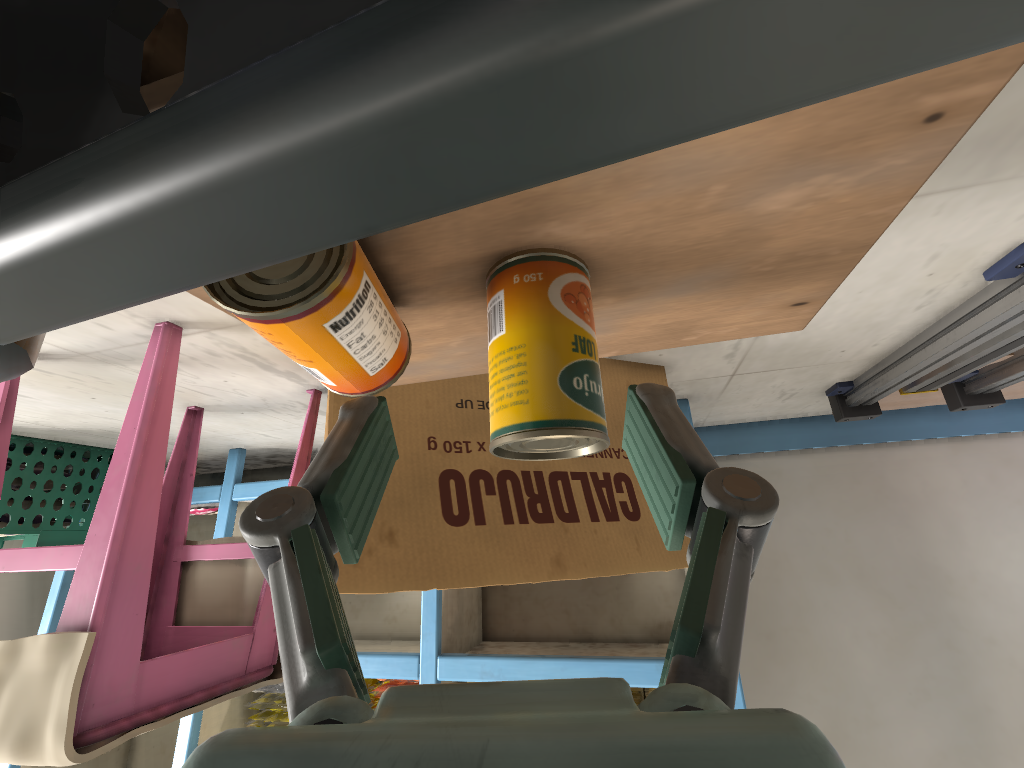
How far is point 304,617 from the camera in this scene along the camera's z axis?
74mm

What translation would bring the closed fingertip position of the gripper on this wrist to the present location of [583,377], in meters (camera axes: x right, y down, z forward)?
(0.031, -0.019, 0.046)

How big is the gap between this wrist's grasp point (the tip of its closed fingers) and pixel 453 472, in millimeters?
402

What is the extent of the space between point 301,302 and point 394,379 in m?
0.085

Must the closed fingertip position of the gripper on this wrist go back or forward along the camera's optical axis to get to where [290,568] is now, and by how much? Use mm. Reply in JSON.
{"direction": "back", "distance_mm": 53}

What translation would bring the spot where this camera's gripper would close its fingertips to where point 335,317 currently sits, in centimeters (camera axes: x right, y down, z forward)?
(-6.3, -4.0, 2.2)

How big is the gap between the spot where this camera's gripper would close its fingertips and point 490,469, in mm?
413

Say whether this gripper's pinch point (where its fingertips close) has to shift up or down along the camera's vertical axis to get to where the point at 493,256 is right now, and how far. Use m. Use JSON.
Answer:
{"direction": "up", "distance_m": 0.075}

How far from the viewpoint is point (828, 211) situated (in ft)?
0.600

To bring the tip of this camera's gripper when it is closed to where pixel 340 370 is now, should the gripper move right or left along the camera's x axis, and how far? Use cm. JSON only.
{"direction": "left", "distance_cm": 7.4}

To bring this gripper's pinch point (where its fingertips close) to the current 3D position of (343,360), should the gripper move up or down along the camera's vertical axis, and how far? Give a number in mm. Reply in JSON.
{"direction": "up", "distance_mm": 26}

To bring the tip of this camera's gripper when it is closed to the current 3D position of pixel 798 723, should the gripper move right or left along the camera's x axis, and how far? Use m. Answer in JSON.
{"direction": "right", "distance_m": 0.032}

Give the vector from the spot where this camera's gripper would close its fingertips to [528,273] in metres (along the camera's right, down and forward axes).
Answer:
(0.008, -0.065, 0.058)

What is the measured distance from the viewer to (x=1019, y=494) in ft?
3.140

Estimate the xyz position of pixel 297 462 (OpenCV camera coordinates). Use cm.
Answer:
(-34.7, 12.7, 70.3)

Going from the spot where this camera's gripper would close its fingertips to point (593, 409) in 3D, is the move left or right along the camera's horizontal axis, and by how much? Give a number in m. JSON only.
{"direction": "right", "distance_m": 0.035}

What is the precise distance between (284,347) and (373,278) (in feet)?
0.143

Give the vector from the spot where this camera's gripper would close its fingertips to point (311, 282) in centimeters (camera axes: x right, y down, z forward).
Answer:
(-6.8, -5.1, 1.3)

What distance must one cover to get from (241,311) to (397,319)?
7.5 centimetres

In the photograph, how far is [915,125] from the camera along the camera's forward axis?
0.476ft
